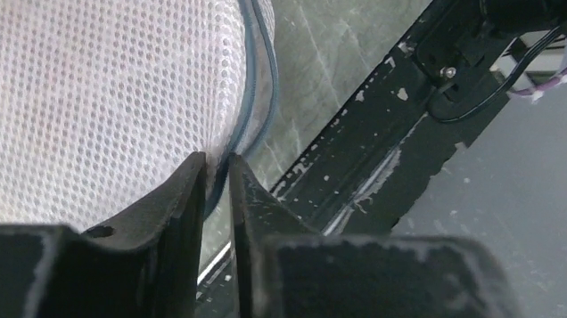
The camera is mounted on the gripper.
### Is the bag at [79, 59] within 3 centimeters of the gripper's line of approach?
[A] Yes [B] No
B

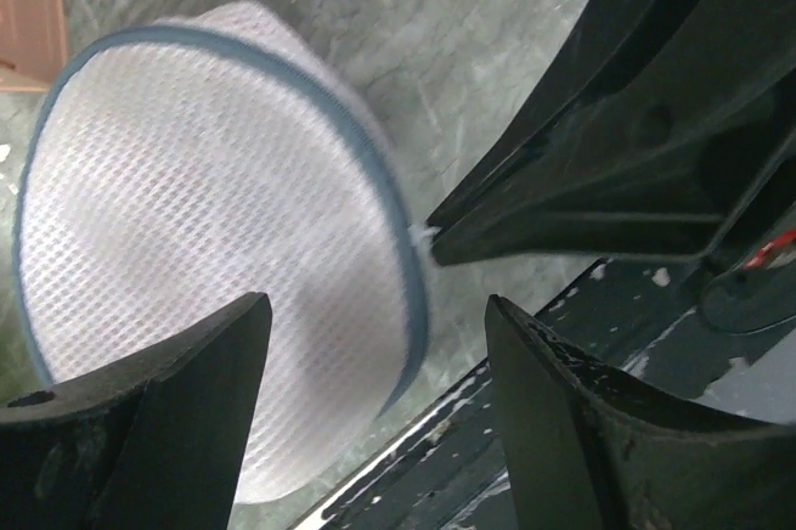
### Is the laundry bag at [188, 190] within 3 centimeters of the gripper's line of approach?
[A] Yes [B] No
B

